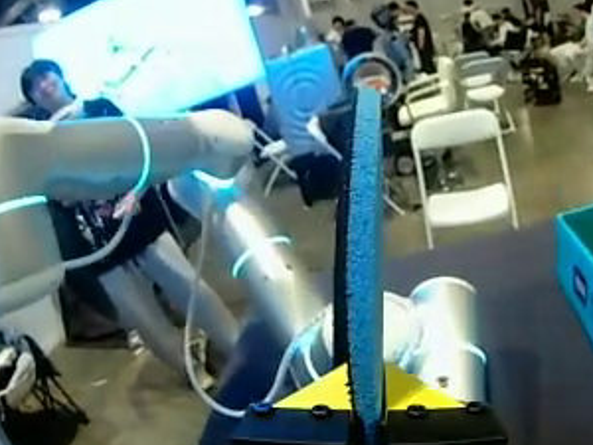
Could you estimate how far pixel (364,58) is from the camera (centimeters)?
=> ~301.3 centimeters
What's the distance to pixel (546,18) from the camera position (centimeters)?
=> ~477.6 centimeters
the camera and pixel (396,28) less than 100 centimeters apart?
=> No
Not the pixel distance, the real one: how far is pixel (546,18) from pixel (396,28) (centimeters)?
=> ~351.5 centimeters
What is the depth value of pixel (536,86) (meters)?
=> ~4.056 meters
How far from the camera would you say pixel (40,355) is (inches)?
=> ~69.4 inches
